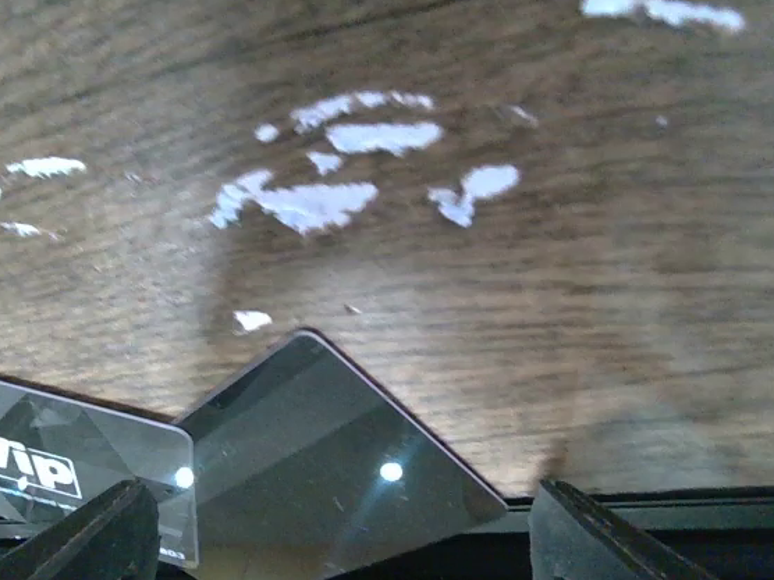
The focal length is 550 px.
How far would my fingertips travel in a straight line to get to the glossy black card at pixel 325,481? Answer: 1.3 cm.
